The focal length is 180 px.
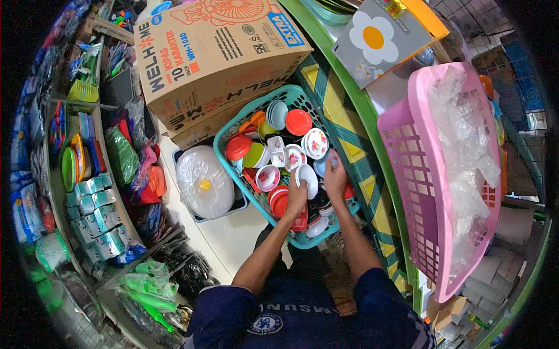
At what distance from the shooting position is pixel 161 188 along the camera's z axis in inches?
45.49

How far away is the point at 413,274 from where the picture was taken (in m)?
0.318

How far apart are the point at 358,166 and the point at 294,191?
0.581 ft

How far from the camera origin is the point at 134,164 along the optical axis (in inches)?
36.47

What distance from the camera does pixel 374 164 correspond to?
1.365 ft

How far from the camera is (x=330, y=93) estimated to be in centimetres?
39.8

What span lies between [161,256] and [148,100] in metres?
1.188

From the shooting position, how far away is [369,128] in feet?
1.006

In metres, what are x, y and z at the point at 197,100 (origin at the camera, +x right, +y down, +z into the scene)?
(-0.174, -0.148, 0.310)

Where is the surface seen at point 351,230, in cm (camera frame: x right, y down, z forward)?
(17.5, 14.6, 41.5)

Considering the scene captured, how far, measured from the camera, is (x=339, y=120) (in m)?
0.402

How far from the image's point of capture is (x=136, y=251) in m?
0.681

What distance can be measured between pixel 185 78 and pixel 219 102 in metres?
0.162

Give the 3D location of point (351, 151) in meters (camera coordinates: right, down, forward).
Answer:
(0.163, -0.051, 0.407)

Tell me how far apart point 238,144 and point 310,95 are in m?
0.242

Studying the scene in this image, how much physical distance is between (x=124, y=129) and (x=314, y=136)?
1.415m

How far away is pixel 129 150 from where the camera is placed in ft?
3.018

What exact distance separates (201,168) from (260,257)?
1.358 ft
